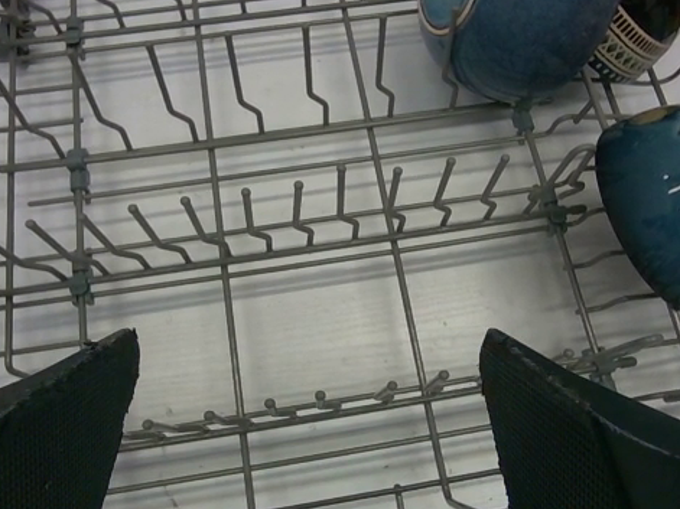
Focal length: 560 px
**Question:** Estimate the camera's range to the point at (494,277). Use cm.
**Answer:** 38.3

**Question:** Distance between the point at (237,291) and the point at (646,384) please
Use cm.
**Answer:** 27.6

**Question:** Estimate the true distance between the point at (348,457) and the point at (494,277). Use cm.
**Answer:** 15.4

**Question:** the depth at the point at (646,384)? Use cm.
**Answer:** 36.6

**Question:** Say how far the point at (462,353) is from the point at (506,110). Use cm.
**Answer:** 18.4

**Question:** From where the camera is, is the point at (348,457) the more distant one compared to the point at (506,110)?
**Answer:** no

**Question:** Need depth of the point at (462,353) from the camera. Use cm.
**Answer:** 36.6

